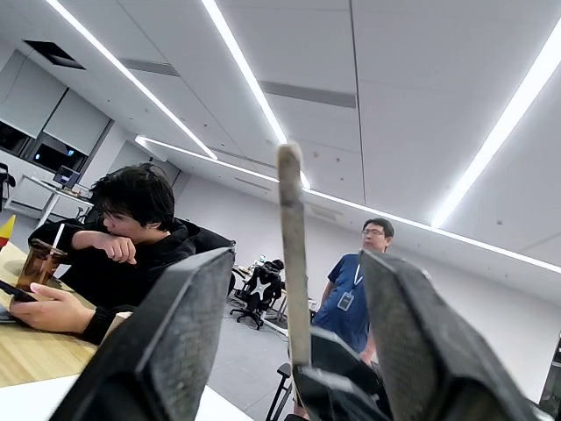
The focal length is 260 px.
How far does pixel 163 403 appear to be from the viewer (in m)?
0.056

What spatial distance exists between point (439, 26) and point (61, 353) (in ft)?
7.085

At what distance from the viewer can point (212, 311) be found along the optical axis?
0.079 meters

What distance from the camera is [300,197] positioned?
0.092 meters

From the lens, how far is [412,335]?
5.8cm

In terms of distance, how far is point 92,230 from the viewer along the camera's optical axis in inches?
33.72

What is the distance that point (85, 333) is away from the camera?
0.595 m

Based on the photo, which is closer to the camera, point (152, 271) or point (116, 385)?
point (116, 385)

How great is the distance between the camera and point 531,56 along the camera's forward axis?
4.733ft

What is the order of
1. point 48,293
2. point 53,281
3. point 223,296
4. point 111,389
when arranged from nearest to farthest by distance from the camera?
point 111,389 < point 223,296 < point 48,293 < point 53,281

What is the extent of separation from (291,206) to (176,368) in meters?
0.057

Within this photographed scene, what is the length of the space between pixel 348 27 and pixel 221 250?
2.136 meters

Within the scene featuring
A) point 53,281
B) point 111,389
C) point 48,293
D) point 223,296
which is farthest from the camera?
point 53,281

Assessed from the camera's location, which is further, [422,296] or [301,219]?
[301,219]

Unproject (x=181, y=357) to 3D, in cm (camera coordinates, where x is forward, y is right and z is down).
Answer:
(6.1, -2.5, 3.0)

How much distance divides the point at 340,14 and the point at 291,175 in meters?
2.092

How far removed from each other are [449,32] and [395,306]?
6.760ft

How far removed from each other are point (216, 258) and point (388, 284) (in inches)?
2.00

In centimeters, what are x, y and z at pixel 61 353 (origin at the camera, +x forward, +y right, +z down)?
(51.2, -44.0, 24.0)

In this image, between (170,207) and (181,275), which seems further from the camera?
(170,207)

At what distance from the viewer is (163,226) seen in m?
0.856

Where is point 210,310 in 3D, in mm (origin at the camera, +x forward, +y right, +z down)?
(77, -22, 24)

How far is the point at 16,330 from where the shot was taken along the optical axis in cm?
50.9
